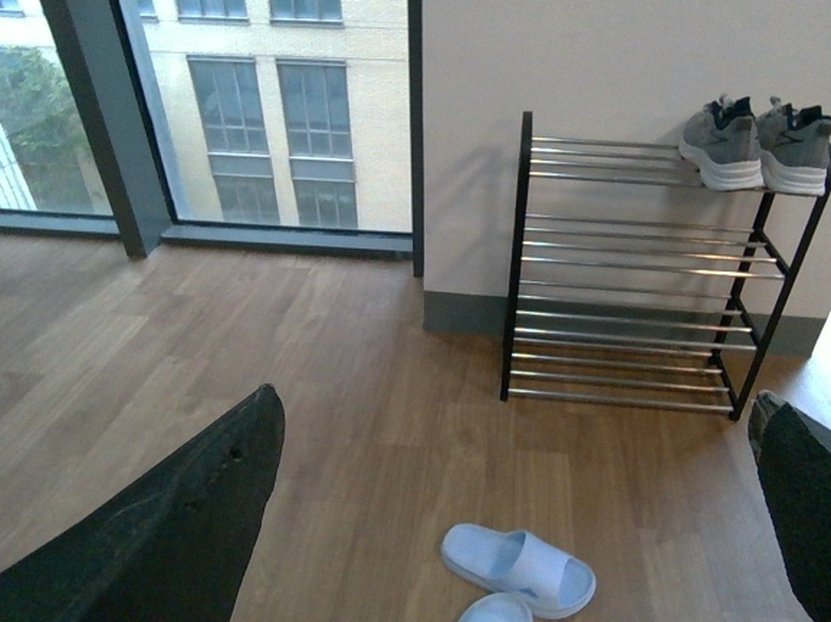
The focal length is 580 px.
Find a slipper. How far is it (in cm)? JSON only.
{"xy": [518, 571], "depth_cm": 77.1}
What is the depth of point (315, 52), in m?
1.496
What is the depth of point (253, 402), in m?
0.091
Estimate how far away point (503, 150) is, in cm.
103.7
